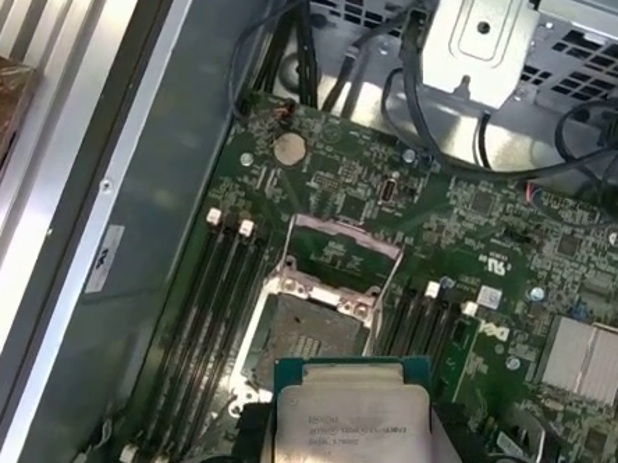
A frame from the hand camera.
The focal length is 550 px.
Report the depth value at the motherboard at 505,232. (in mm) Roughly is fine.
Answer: 334
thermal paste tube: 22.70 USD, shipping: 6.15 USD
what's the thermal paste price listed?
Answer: The thermal paste is listed at 22.70 USD.
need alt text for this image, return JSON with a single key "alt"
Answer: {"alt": "A processor held near an open CPU socket on a green circuit board inside a metal case"}
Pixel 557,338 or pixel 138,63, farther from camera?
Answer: pixel 557,338
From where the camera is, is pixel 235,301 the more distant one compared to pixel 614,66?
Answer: Yes.
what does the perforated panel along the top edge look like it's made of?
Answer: bare metal, probably steel
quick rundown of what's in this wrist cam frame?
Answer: Looking down into an open computer or server chassis with a green circuit board inside. A processor is held at the bottom of the frame, just below an open CPU socket with memory slots on both sides. Dark cables run across the top near a perforated metal panel.
